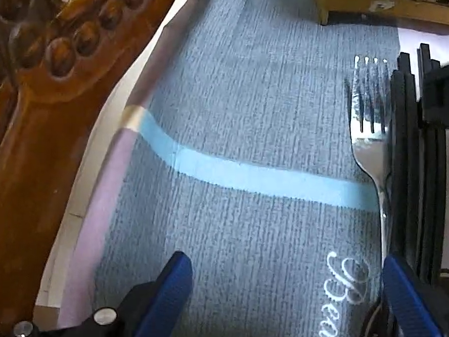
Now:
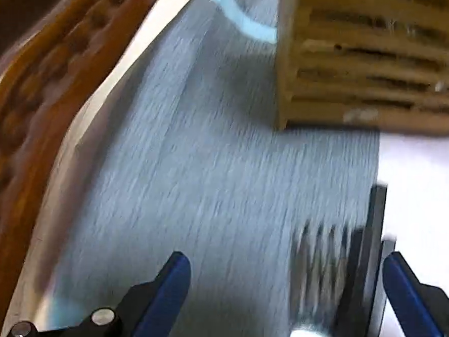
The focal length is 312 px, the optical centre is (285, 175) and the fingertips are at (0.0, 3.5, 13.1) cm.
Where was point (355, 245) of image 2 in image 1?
[394, 89]
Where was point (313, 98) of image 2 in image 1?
out of view
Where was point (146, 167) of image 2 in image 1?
[223, 43]
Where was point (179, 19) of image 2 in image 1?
out of view
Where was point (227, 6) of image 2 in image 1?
out of view
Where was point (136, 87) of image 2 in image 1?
out of view
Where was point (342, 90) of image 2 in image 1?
out of view
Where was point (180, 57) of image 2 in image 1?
out of view
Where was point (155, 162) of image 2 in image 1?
[229, 40]
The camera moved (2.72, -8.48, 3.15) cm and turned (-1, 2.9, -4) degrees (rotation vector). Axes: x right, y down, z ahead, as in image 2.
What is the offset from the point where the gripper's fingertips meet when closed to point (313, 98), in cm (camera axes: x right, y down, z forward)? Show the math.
In image 1: out of view, so can't triangulate
Depth ≈ 14.4 cm
Right of the camera = (x − centre x) × depth / focal length = (313 − 285) × 14.4 / 312 = 1.3 cm
Down from the camera = (y − centre y) × depth / focal length = (98 − 175) × 14.4 / 312 = -3.6 cm
From the fingertips = (right, down, depth) − fingertips = (1.3, -3.6, 14.4) − (0.0, 3.5, 13.1) = (1.3, -7.1, 1.3) cm
Between the fingers? no
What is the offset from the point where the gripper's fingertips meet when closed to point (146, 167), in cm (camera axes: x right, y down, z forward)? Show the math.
In image 1: (223, 43)
Lens distortion: too large to triangulate
Depth ≈ 14.5 cm
Right of the camera ≈ -6.9 cm
Down from the camera ≈ -0.4 cm
From the fingertips = (right, down, depth) − fingertips = (-6.9, -0.4, 14.5) − (0.0, 3.5, 13.1) = (-6.9, -3.9, 1.4) cm
Between the fingers? no
